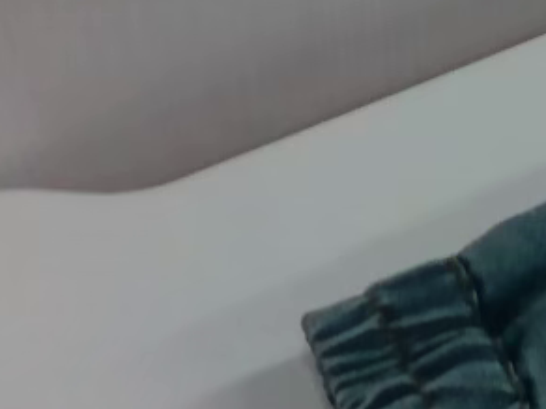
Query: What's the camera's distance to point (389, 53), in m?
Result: 0.366
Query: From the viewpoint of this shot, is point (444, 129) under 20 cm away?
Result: No.
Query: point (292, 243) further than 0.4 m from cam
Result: No.
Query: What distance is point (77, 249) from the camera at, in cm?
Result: 31.3
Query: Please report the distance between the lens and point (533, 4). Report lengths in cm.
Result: 37.8
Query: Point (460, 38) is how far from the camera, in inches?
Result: 14.8
